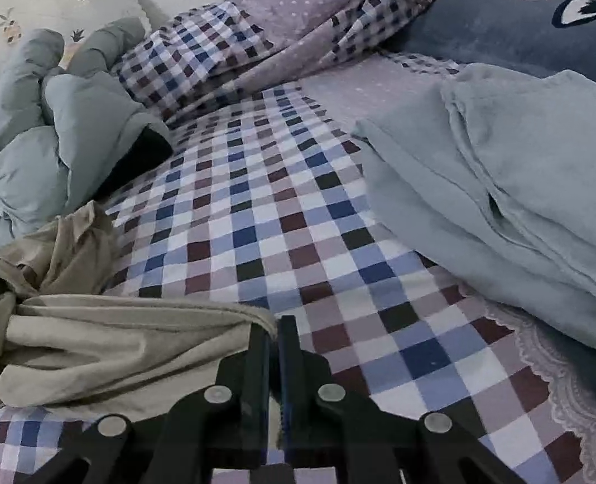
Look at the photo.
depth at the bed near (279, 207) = 35.1 centimeters
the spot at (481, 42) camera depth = 52.0 centimeters
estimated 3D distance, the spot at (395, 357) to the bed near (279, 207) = 20.8 centimeters
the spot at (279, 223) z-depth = 33.4 centimeters
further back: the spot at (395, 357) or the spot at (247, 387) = The spot at (395, 357)
